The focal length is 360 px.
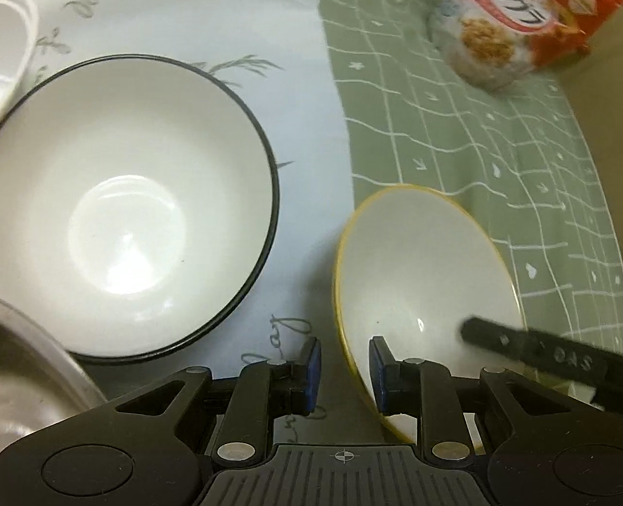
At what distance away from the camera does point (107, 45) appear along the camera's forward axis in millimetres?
209

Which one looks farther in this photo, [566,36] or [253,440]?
[566,36]

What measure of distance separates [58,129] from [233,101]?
0.093 meters

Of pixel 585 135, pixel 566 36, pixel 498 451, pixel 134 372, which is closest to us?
pixel 498 451

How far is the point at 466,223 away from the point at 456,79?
266mm

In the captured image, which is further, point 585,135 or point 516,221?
point 585,135

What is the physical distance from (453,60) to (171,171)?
391mm

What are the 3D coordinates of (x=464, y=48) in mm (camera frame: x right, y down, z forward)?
(189, -263, 383)

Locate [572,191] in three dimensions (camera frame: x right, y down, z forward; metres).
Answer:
(0.384, -0.094, 0.434)

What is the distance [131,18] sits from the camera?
22.1 cm

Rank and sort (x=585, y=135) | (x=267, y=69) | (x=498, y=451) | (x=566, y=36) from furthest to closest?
(x=585, y=135) > (x=566, y=36) > (x=267, y=69) > (x=498, y=451)

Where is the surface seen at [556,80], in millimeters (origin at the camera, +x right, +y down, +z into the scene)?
(489, -359, 558)

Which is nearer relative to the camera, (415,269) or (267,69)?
(415,269)

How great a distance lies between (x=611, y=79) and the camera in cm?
44.4

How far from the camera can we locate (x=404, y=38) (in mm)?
366

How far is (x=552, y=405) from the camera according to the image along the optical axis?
0.218ft

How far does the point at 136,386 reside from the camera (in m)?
0.161

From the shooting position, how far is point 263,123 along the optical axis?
24.2 centimetres

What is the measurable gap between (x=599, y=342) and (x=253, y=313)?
1.423 ft

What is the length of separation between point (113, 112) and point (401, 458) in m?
0.194

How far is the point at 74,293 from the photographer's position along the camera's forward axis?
6.39 inches

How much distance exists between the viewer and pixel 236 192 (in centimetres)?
17.7

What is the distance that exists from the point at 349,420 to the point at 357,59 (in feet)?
1.005
